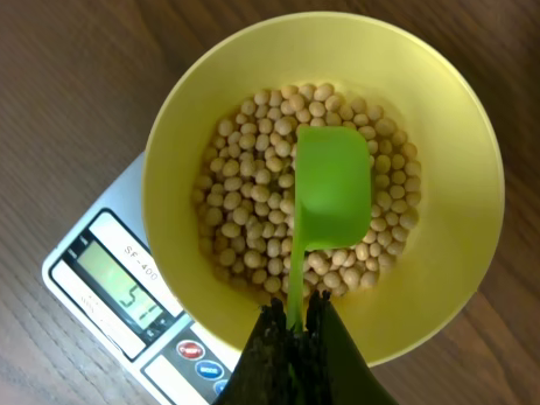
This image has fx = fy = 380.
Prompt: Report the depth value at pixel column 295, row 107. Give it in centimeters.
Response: Pixel column 295, row 107 lies at roughly 15.8 cm from the camera.

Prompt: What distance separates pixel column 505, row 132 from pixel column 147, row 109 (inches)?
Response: The segment joining pixel column 505, row 132 and pixel column 147, row 109 has a length of 7.7 in.

